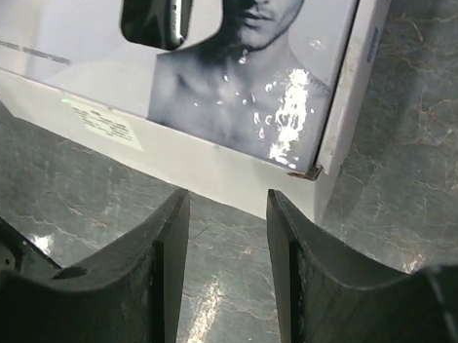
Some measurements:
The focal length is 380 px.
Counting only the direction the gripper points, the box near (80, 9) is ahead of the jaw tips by 11.7 cm.
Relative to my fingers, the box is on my left.
